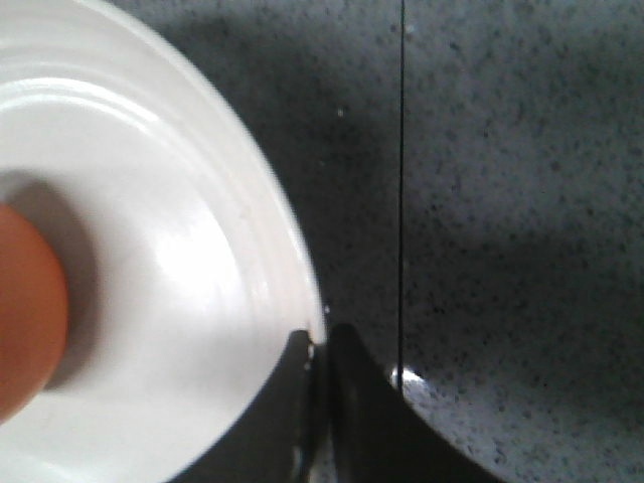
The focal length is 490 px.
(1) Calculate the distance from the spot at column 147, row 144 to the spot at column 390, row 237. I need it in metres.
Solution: 0.094 meters.
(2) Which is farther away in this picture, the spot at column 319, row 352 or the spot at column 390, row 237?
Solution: The spot at column 390, row 237.
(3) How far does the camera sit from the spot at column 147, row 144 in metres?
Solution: 0.148 meters.
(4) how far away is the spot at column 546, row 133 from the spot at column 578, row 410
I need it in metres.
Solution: 0.096 meters.
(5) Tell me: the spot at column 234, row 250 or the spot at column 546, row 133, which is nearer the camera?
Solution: The spot at column 234, row 250.
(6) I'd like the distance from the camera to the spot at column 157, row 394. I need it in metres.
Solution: 0.155 meters.
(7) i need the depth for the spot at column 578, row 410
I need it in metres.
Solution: 0.171 meters.
